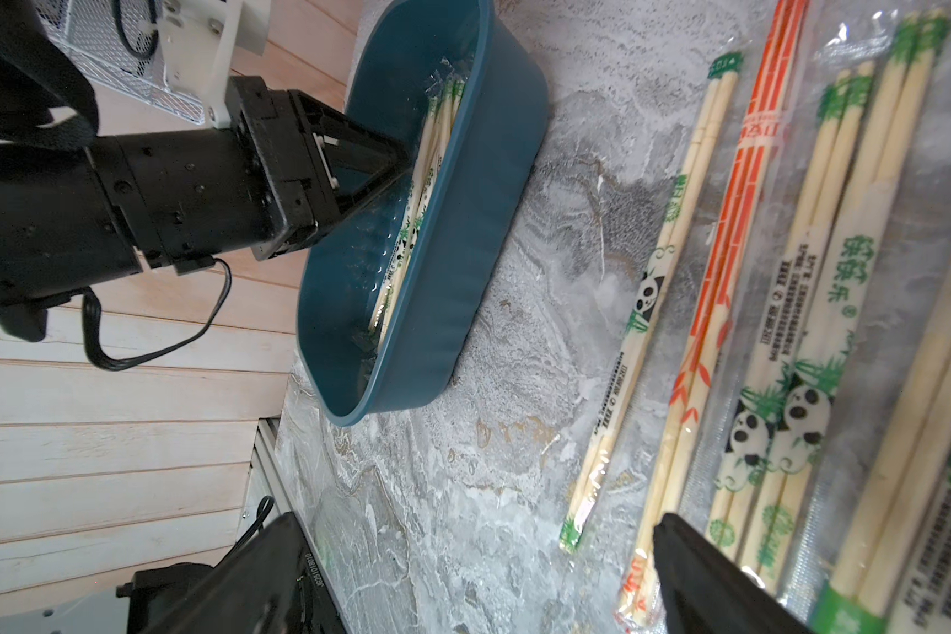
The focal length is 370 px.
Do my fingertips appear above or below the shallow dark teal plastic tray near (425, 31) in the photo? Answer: The fingertips appear below the shallow dark teal plastic tray near (425, 31) in the photo.
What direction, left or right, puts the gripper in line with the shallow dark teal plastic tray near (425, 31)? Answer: To bring the tool in line with the shallow dark teal plastic tray near (425, 31), nudge it left.
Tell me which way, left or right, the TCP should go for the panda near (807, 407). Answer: The panda near (807, 407) is positioned to the gripper's right.
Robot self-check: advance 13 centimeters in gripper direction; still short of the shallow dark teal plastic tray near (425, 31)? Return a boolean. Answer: True
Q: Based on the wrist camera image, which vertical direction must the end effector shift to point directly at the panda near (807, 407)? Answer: In the camera picture, the vertical way to aim at the panda near (807, 407) is up.
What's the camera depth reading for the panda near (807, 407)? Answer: The panda near (807, 407) lies at roughly 11.5 centimeters from the camera.
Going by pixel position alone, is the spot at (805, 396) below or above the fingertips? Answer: In the photo, the spot at (805, 396) is above the fingertips.
